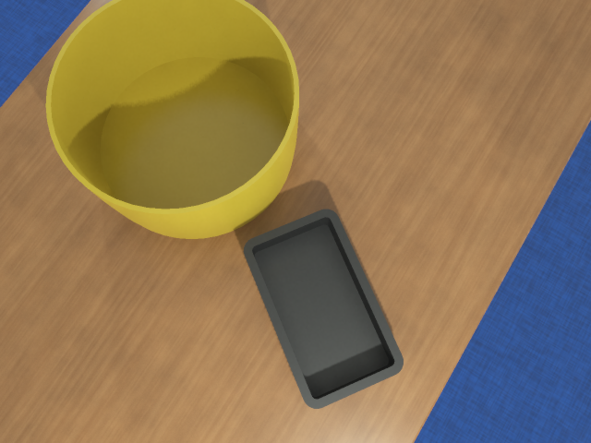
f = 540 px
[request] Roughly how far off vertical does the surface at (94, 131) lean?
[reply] 4 degrees
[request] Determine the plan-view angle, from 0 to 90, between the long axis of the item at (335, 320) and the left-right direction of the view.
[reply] 67 degrees
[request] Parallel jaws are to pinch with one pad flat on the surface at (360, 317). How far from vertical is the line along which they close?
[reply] 0 degrees
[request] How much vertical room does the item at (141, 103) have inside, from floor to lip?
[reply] 11.1 cm
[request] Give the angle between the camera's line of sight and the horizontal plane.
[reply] 76 degrees
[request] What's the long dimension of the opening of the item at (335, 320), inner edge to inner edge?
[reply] 14.9 cm
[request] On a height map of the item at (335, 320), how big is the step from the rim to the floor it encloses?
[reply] 3.0 cm
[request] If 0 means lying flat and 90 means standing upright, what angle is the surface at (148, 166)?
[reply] 0 degrees
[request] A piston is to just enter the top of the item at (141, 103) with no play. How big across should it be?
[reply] 20.8 cm
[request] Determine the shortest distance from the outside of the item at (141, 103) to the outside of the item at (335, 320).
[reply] 2.2 cm
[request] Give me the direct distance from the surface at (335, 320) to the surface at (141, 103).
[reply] 30.8 cm
